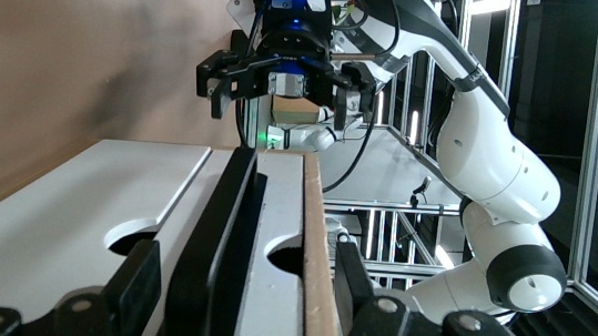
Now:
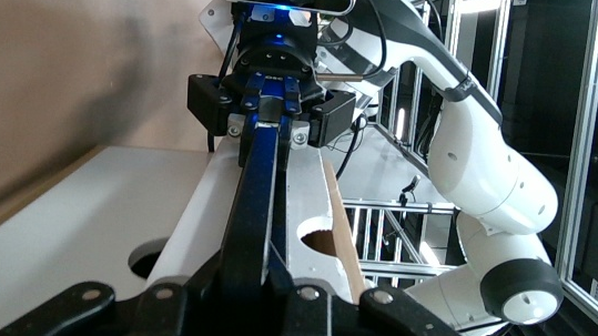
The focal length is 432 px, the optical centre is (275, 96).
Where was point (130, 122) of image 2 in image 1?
[128, 119]
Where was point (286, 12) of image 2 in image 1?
moved
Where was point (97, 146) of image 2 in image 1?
[92, 141]
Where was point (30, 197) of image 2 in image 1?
[23, 185]
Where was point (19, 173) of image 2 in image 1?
[12, 162]
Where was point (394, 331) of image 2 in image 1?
on the gripper
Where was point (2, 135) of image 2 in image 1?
out of view
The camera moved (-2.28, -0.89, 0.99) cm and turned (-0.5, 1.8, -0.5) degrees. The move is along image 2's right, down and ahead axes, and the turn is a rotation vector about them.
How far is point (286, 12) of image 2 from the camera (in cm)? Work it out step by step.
Match in image 1: it moved, so can't triangulate
Estimated depth ≈ 32.8 cm
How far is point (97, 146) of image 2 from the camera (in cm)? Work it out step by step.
Match in image 1: (92, 141)
Lens distortion: small
Without the rotation = (92, 141) rotated by (0.5, -1.8, 0.5) degrees = (76, 136)
Disparity in x = 76 - 97 = -21 px
Pixels from centre = 76 - 275 = -199 px
Depth = (focal length × move right - pixels from centre × move ahead) / disparity = (432 × (-2.28) - (-199) × 0.99) / (-21) = (-984.96 - (-197.01)) / (-21) = -787.95 / (-21) = 37.5 cm
